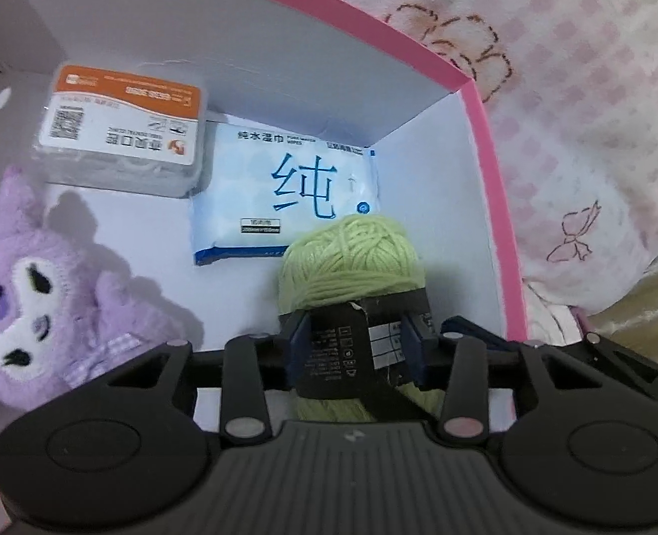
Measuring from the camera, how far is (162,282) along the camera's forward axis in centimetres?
17.1

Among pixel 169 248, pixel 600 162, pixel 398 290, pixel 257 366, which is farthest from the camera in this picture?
pixel 600 162

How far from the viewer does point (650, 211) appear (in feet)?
0.919

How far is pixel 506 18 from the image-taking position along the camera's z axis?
0.165m

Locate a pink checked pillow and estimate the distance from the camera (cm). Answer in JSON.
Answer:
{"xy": [597, 100], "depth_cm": 20.2}

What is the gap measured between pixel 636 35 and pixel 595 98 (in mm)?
63

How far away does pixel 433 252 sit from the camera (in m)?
0.202

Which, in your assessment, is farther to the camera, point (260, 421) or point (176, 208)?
point (176, 208)

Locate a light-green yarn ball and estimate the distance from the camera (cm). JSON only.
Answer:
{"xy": [353, 254], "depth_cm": 15.4}

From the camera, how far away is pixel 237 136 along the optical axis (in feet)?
0.631

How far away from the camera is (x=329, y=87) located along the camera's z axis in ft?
0.624

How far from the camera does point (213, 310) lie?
0.183m

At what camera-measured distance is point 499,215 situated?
0.169 m

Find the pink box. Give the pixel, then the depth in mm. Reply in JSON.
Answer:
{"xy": [492, 184], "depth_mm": 172}

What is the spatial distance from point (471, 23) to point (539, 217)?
0.171 meters

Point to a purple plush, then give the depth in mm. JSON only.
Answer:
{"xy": [43, 294], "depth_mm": 108}

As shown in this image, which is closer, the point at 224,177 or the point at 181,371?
the point at 181,371

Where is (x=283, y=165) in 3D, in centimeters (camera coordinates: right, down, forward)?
(-2.6, -5.6, 20.2)

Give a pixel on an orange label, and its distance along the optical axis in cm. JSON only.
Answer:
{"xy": [122, 134], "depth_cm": 14.2}

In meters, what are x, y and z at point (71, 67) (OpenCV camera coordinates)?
(-0.130, -0.093, 0.130)

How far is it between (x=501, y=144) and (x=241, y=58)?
0.601 ft

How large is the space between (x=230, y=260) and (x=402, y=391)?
108 mm
